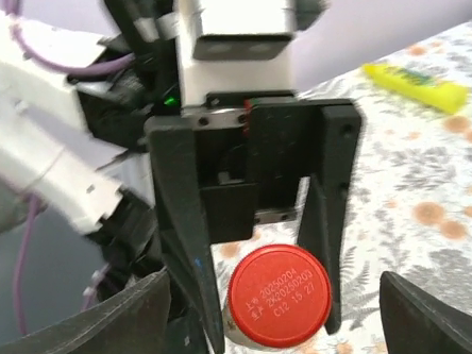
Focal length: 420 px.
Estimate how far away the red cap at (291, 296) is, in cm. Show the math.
True size ≈ 3.8 cm
Opposite edges: (228, 296), (331, 296)
Size in pixels = 331 - 228 = 103 px
Depth = focal length · true size / size in pixels = 420 · 3.8 / 103 = 15.5 cm
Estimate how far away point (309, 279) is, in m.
0.156
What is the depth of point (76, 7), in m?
0.624
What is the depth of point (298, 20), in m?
0.179
